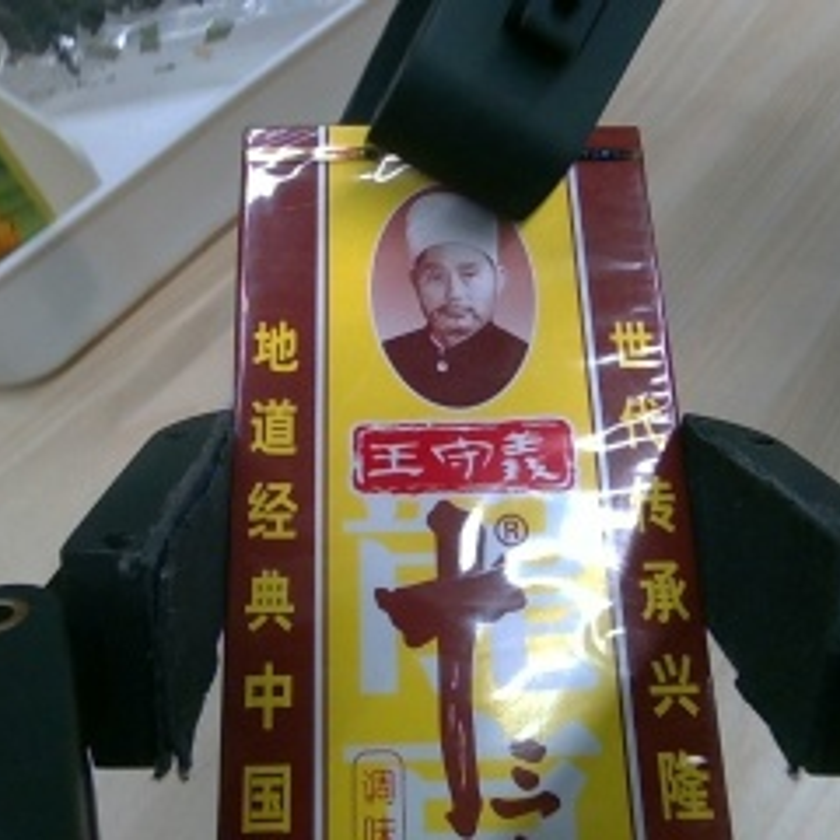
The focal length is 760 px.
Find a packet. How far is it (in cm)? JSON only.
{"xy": [467, 673], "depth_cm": 7.7}
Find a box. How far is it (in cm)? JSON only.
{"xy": [159, 169], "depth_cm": 20.7}
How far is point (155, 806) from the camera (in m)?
0.173
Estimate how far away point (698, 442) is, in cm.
8.5
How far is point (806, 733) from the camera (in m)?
0.071
